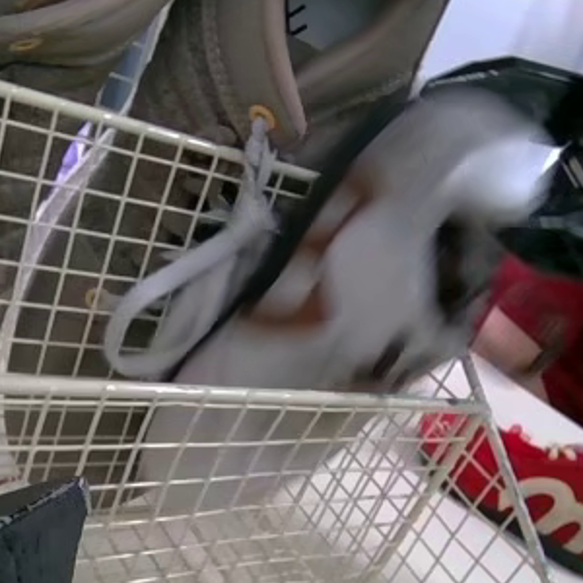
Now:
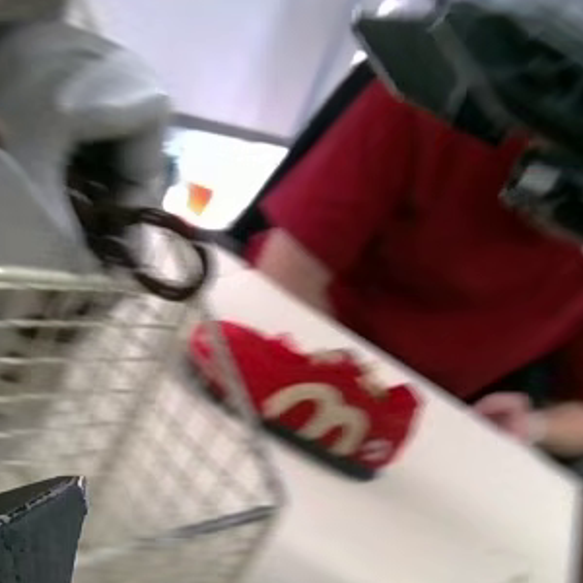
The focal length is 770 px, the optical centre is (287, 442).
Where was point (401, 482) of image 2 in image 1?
out of view
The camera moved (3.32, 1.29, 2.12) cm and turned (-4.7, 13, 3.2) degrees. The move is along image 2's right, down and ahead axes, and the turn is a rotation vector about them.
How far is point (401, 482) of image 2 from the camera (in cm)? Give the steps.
Same point in image 1: out of view, so can't triangulate
Estimated depth ≈ 53.8 cm
